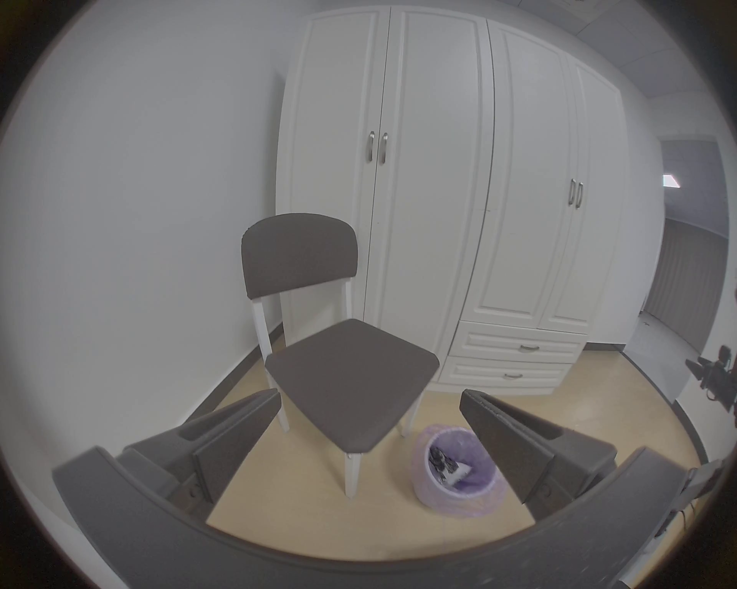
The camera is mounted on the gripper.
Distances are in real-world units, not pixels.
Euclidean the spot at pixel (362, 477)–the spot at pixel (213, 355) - 78.3 cm
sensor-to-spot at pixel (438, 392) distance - 95.9 cm
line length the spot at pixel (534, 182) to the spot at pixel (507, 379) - 92.3 cm
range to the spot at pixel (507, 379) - 85.8 cm
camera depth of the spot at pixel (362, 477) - 55.0 cm
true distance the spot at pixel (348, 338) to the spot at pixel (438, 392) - 66.7 cm
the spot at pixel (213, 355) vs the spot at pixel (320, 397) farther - The spot at pixel (213, 355)
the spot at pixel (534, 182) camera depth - 52.8 cm
